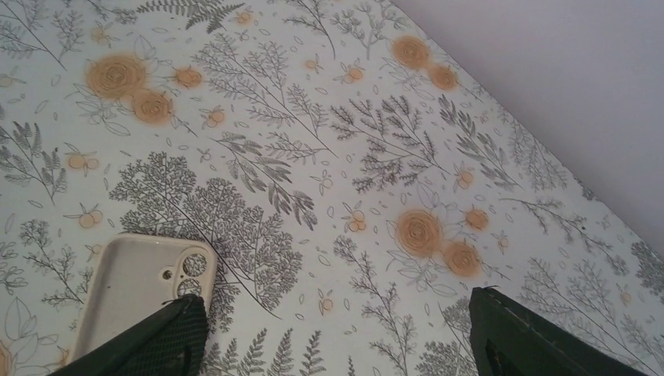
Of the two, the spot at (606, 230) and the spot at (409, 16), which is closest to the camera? The spot at (606, 230).
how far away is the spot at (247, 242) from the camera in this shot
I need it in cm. Approximately 25.0 cm.
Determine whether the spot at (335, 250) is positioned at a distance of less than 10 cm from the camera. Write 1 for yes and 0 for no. 0
